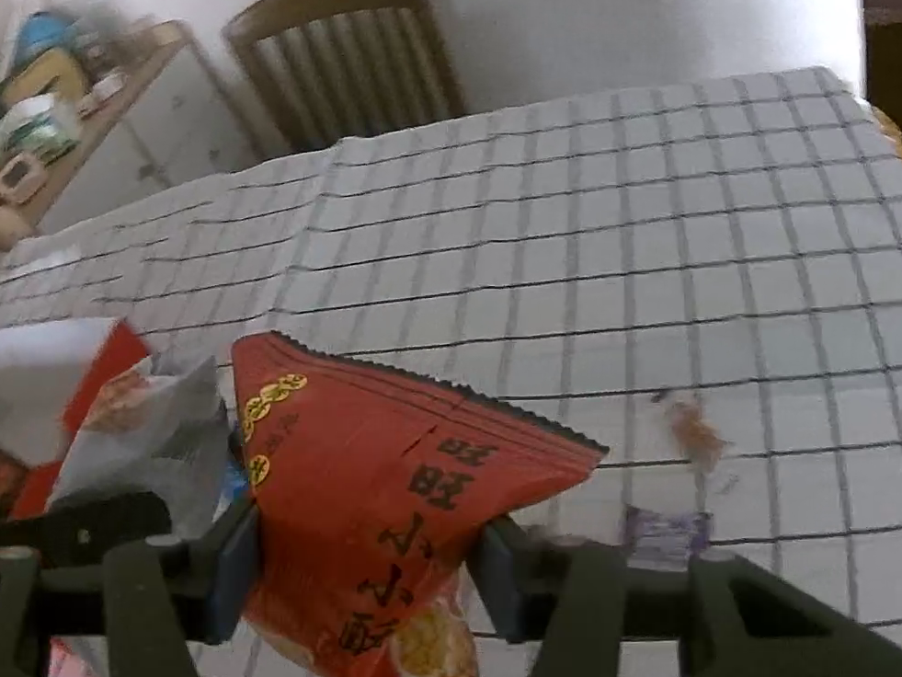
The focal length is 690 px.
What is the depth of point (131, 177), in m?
1.089
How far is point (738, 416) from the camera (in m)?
0.319
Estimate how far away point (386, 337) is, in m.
0.469
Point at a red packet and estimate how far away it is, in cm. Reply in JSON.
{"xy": [381, 489], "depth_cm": 11.4}
